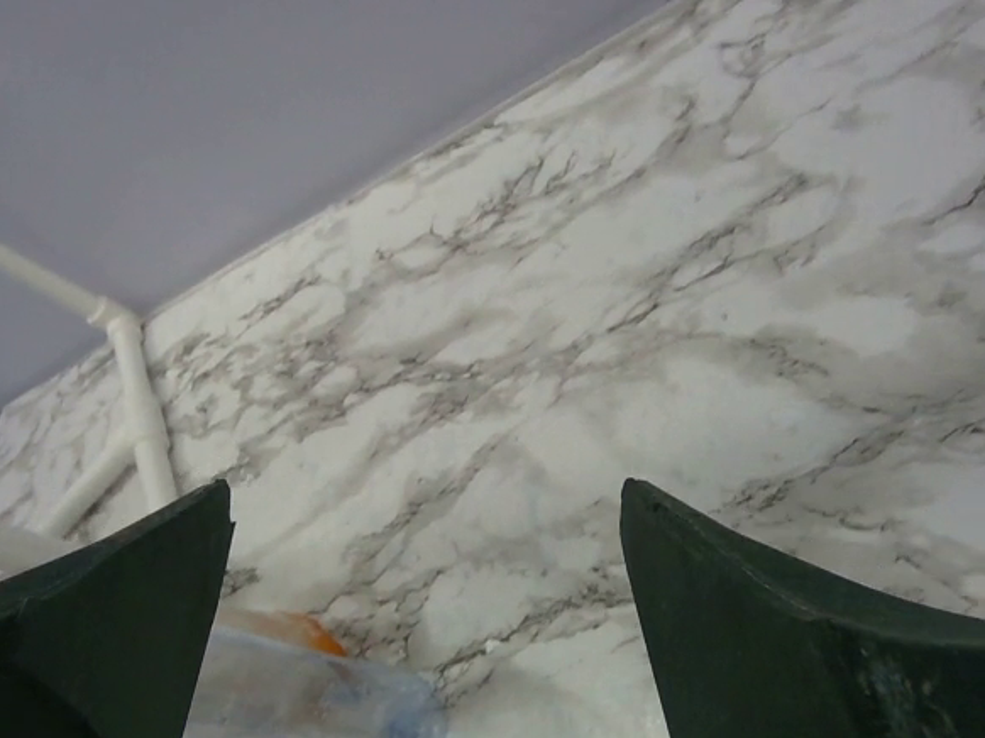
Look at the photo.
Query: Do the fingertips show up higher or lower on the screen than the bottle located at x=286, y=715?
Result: higher
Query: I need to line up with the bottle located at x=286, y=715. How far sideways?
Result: 2.2 in to the left
